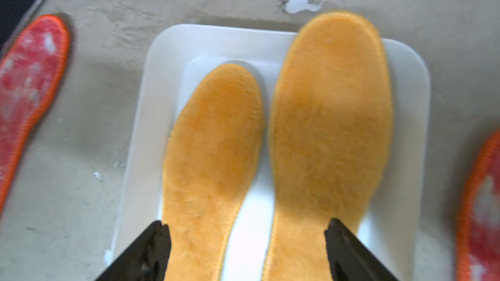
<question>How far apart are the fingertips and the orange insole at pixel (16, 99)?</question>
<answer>27.1 centimetres</answer>
